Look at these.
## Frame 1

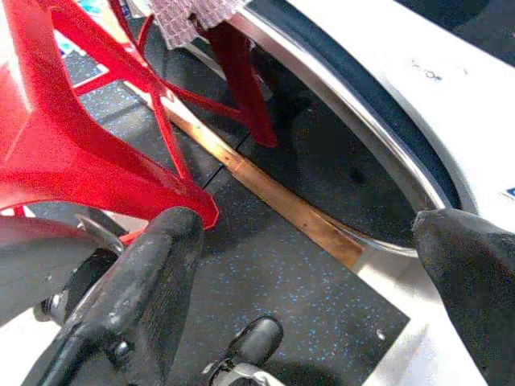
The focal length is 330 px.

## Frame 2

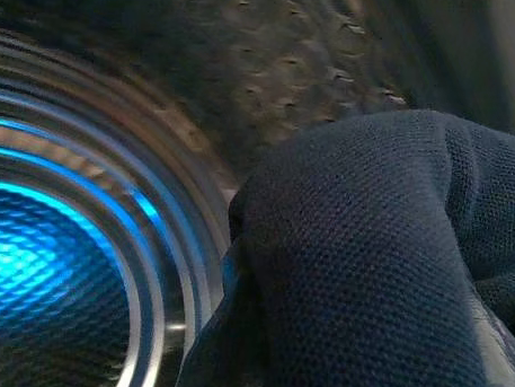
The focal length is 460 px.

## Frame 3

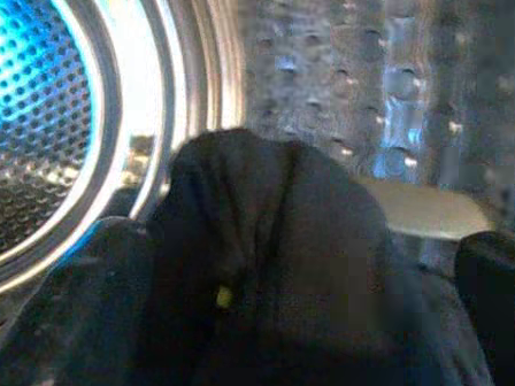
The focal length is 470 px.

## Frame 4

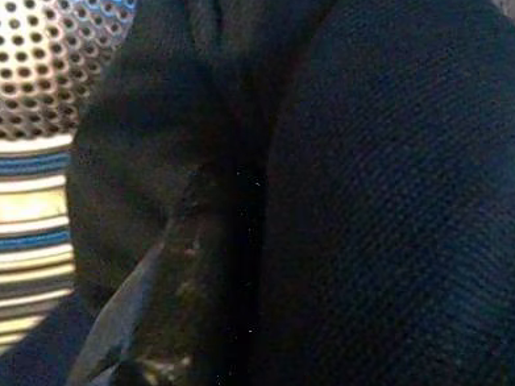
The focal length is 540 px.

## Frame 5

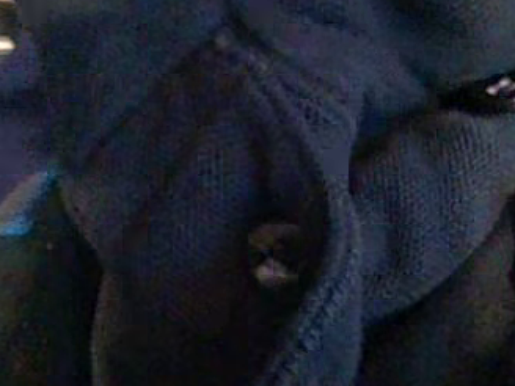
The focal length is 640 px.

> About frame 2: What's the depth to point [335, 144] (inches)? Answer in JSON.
{"result_in": 2.7}
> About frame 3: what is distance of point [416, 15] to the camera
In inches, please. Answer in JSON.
{"result_in": 13.3}
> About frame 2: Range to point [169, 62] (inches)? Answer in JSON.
{"result_in": 18.5}
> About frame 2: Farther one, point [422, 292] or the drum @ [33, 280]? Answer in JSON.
{"result": "drum @ [33, 280]"}
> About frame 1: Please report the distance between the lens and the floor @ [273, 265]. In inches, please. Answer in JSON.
{"result_in": 25.6}
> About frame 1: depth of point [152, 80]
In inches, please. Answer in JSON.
{"result_in": 24.6}
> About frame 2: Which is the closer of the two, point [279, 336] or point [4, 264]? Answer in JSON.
{"result": "point [279, 336]"}
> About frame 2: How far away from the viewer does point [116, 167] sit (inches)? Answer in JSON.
{"result_in": 20.3}
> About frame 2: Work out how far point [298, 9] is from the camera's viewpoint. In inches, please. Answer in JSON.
{"result_in": 14.5}
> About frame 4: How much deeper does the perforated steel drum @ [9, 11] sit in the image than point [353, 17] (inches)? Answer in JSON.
{"result_in": 13.5}
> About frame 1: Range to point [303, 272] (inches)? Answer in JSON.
{"result_in": 25.4}
